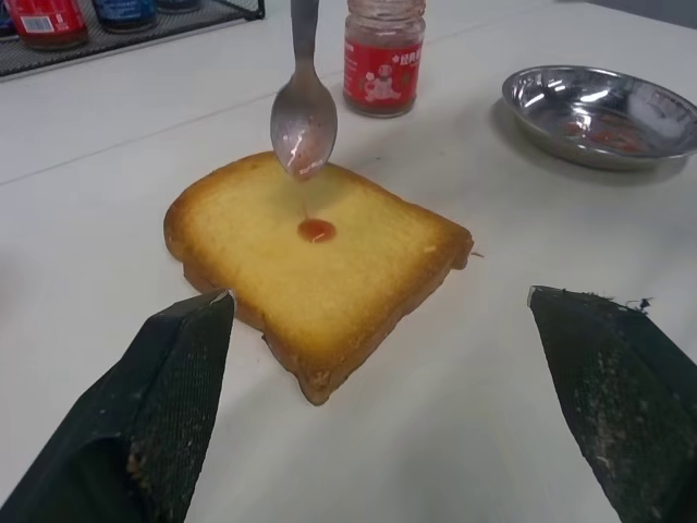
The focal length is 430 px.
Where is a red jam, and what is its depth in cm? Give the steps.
Location: (316, 231)
Endpoints: (297, 230), (335, 230)
Size in the image = 335 - 297 = 38 px
Physical size ≈ 1.8 cm
Depth = focal length * physical size / size in the image = 430 * 1.8 / 38 = 20.4 cm
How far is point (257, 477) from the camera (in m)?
0.145
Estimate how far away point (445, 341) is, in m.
0.188
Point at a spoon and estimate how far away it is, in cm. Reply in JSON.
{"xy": [302, 109], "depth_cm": 17.4}
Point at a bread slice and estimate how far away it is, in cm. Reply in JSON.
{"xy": [316, 264], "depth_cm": 19.2}
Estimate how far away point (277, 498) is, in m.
0.141
